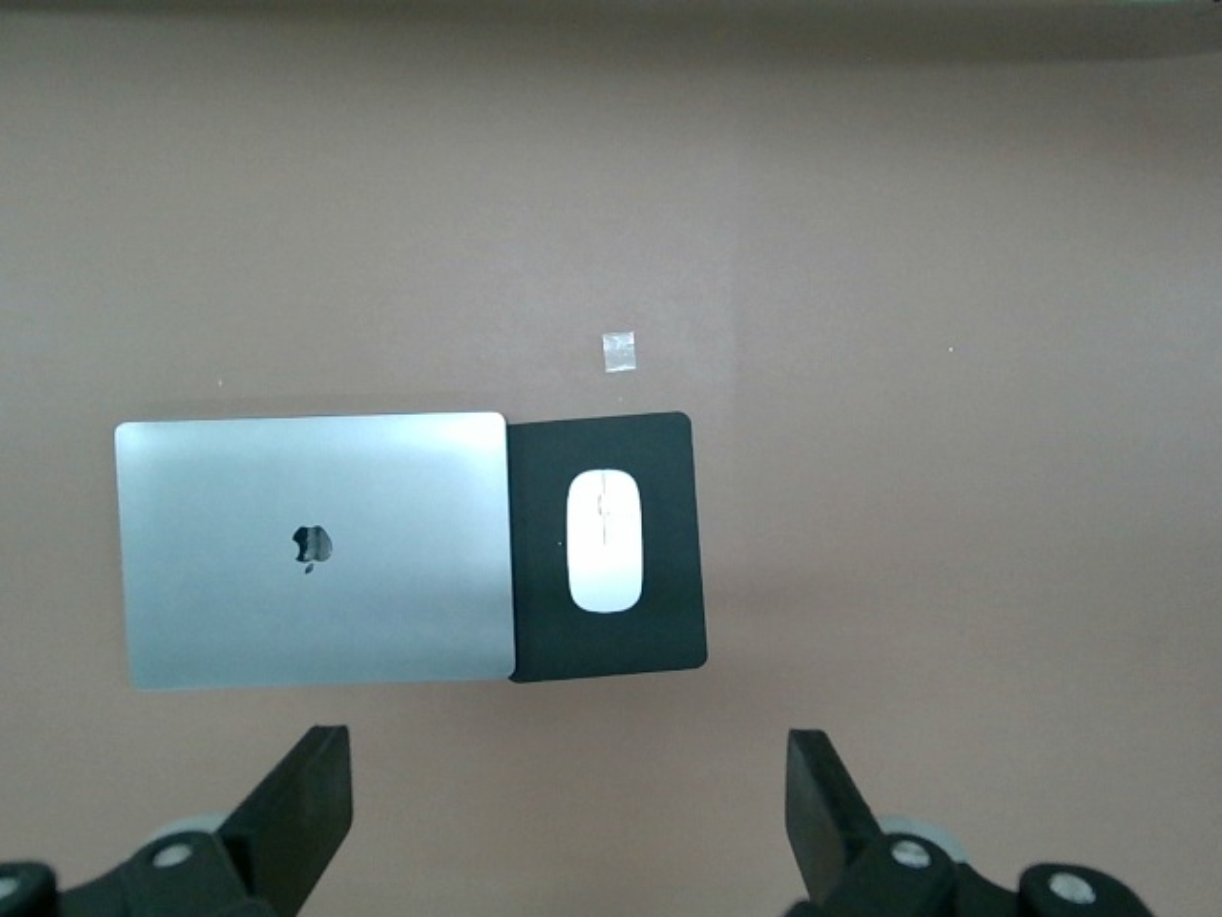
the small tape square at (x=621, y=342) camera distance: 58.4cm
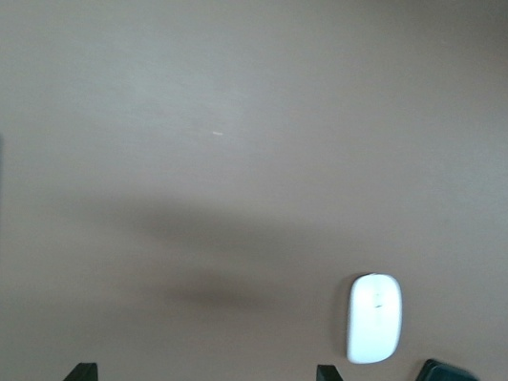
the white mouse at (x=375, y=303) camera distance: 42.8cm
